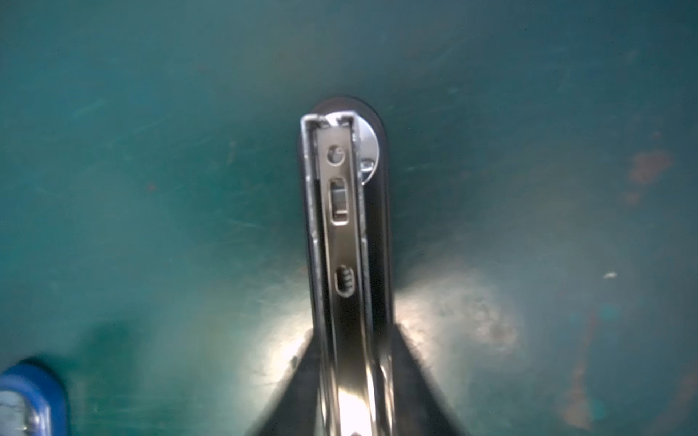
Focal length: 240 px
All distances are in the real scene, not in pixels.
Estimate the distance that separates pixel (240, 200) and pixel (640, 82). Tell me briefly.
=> About 16.8 cm apart.
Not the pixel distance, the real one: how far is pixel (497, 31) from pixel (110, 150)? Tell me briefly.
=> Roughly 17.3 cm in a straight line.
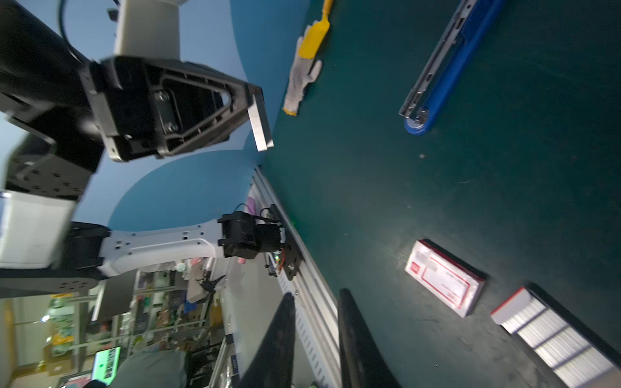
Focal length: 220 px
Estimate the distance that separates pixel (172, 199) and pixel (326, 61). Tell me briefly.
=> About 62.2 cm apart.
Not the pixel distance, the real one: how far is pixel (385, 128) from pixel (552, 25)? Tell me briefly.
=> Roughly 18.2 cm in a straight line.
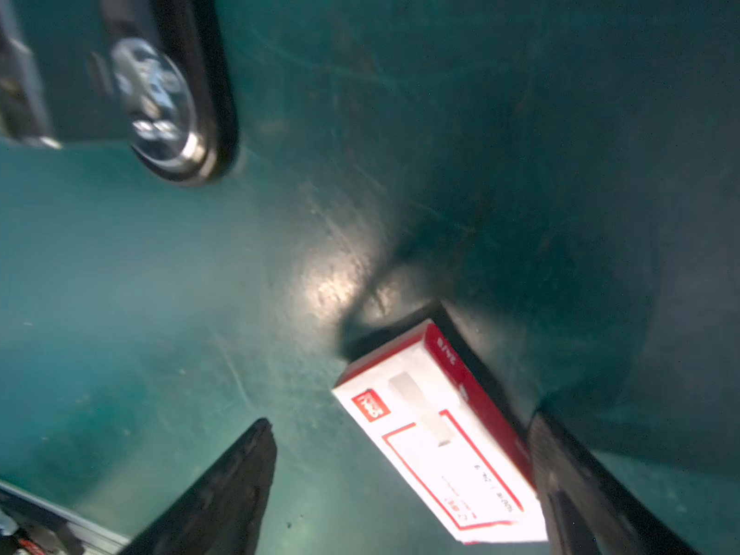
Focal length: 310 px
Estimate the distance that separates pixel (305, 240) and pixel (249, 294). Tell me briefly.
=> About 3.4 cm apart.
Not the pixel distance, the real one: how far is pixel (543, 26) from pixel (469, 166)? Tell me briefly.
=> Roughly 2.8 cm in a straight line.
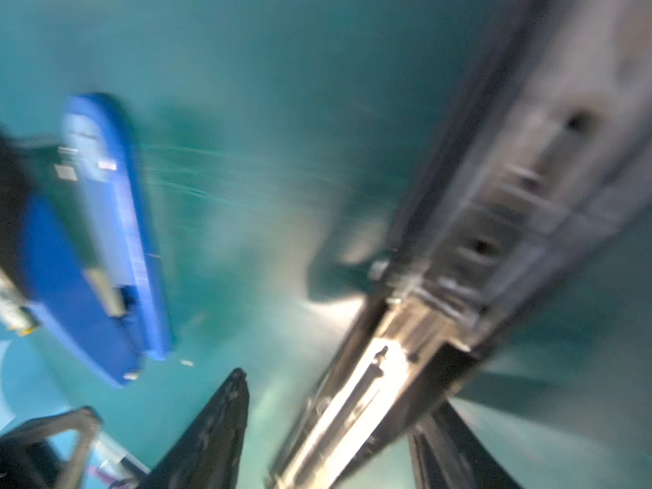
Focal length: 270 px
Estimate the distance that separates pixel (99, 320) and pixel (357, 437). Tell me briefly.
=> About 13.8 cm apart.
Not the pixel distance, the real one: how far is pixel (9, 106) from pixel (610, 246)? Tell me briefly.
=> Roughly 28.8 cm in a straight line.
